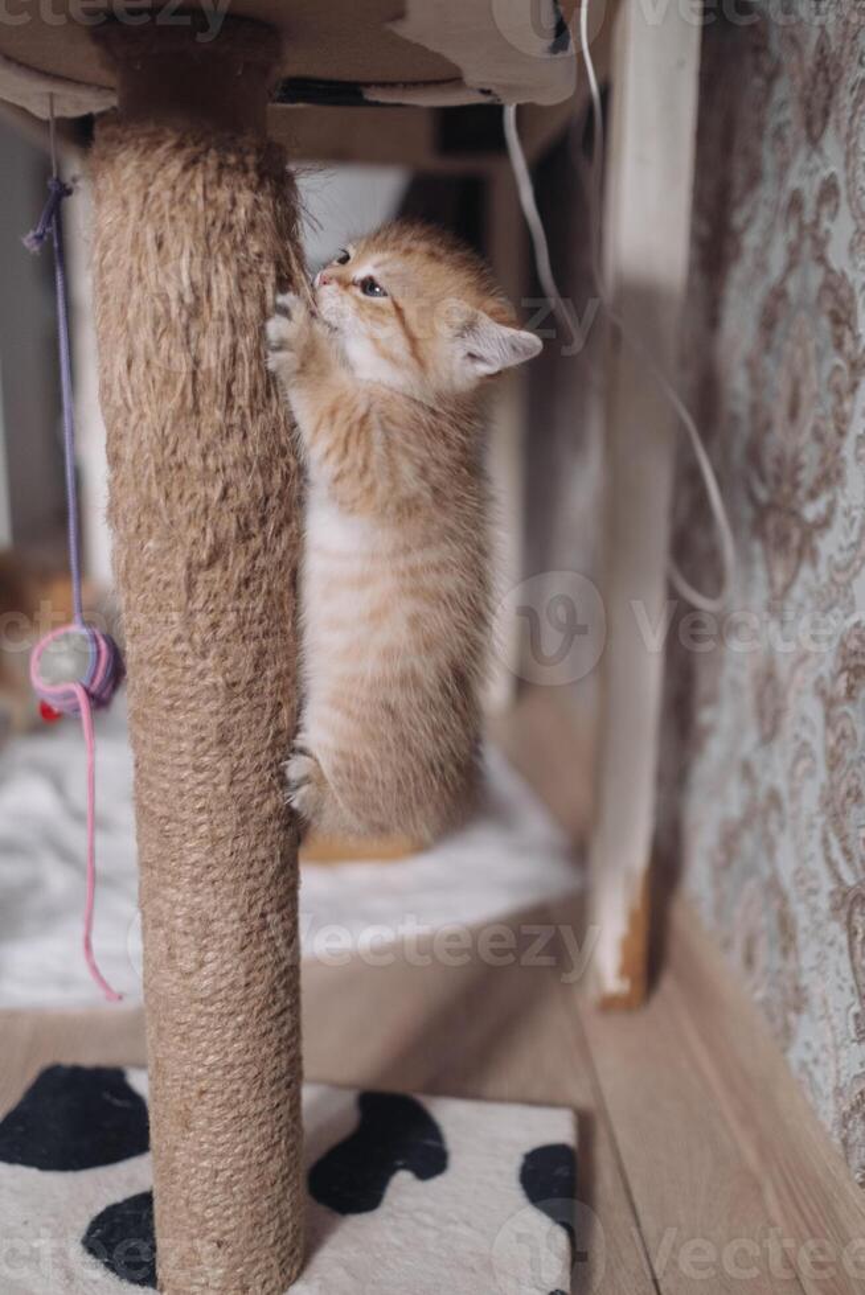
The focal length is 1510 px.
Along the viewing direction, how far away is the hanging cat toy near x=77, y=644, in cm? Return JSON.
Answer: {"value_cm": 59.3}
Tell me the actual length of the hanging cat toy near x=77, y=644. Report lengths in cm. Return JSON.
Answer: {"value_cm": 35.0}
